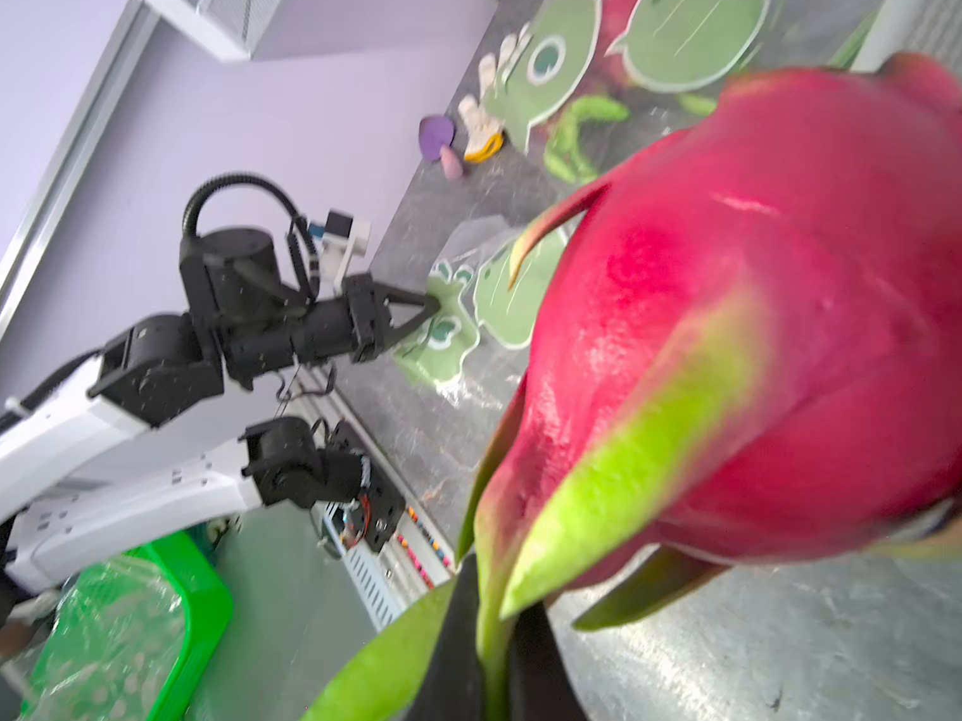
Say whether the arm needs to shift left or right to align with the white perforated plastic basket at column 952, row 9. right
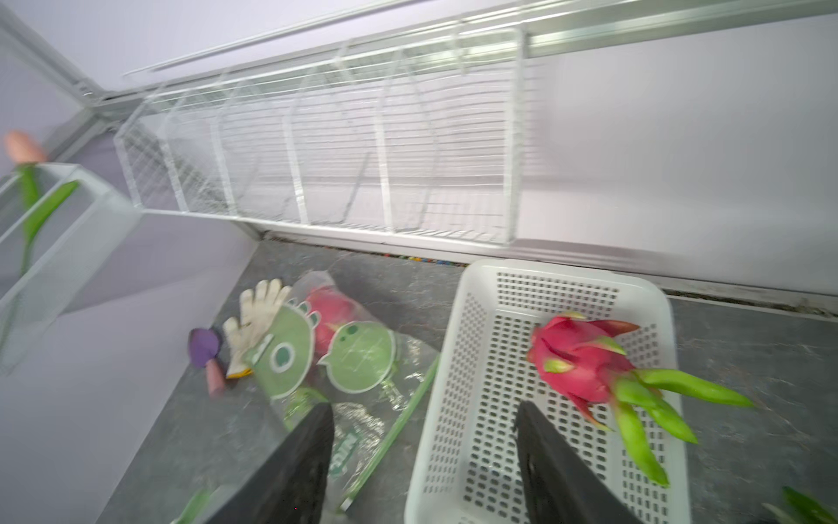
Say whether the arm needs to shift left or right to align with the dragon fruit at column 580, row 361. right
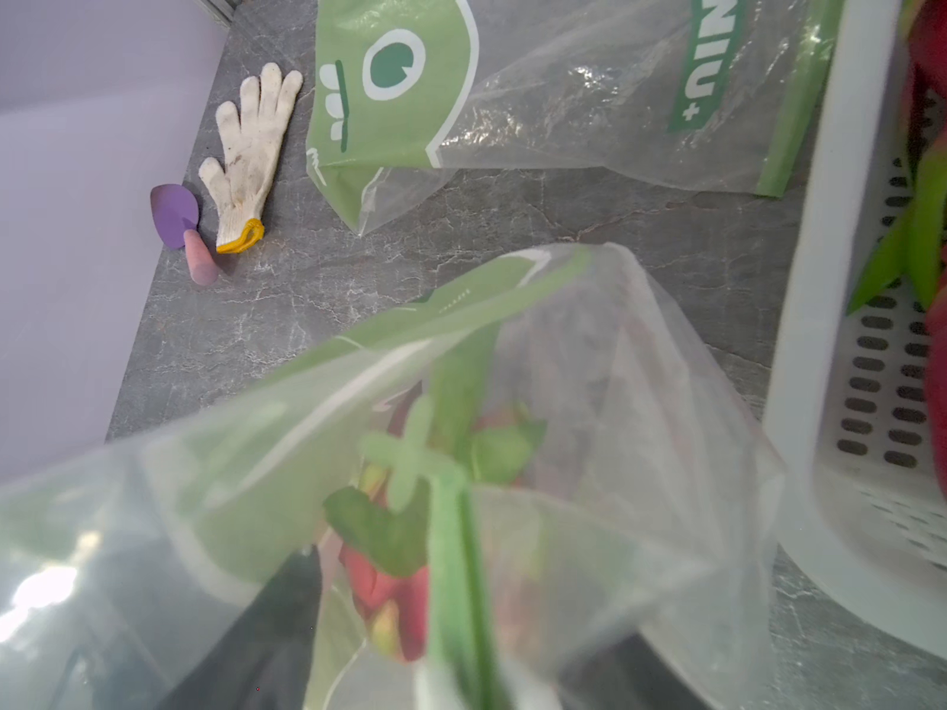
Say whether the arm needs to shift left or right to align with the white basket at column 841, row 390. right
